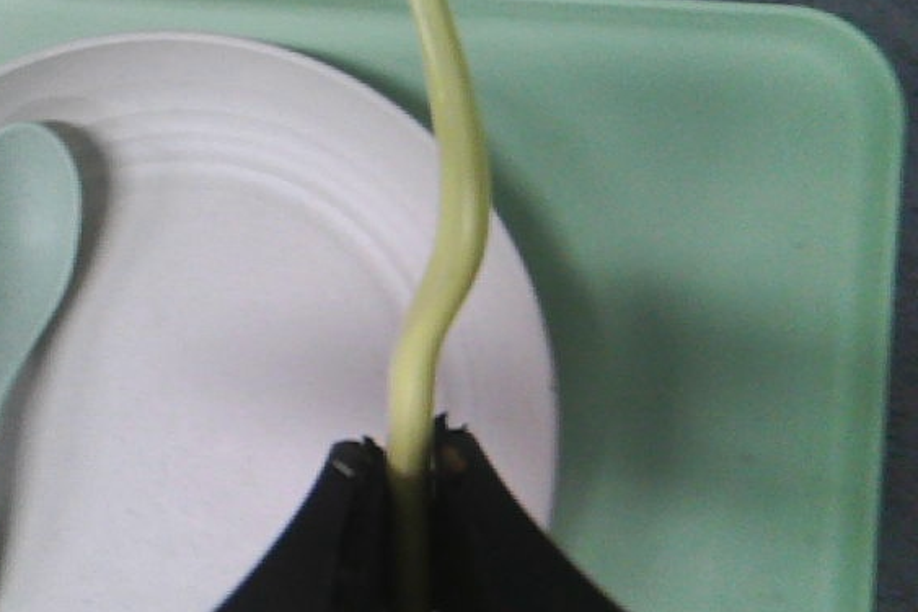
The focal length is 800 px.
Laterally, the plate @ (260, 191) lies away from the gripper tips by 1.7 inches left.
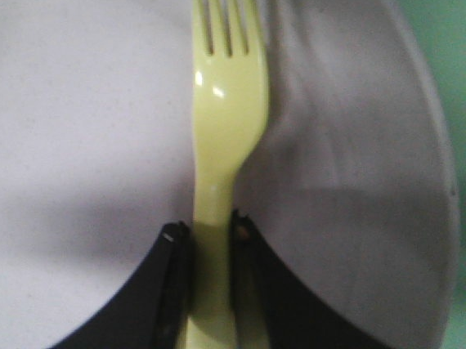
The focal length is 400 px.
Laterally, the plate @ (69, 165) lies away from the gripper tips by 1.8 inches left.
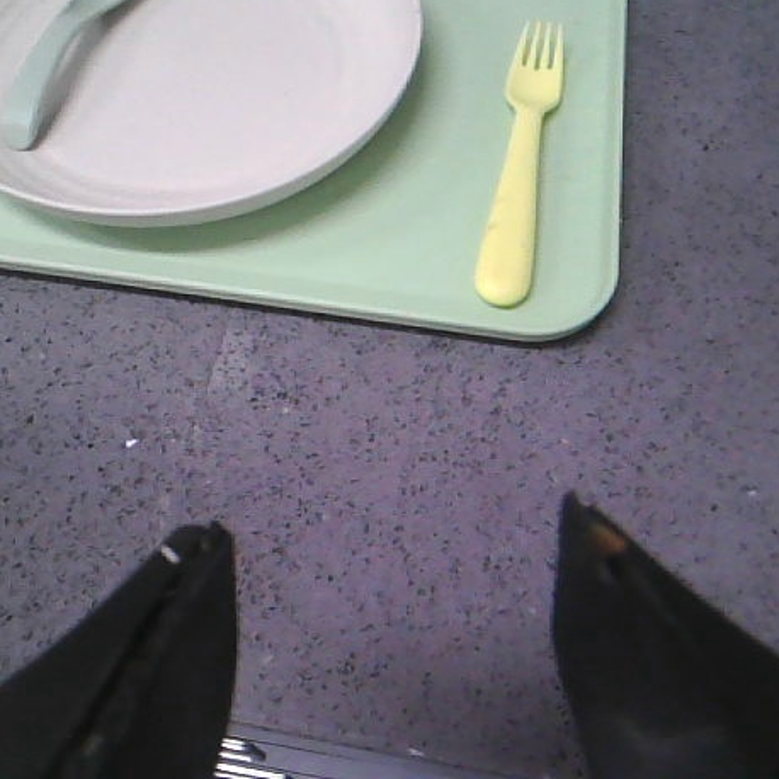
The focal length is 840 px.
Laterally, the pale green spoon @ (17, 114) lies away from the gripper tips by 6.2 inches left.
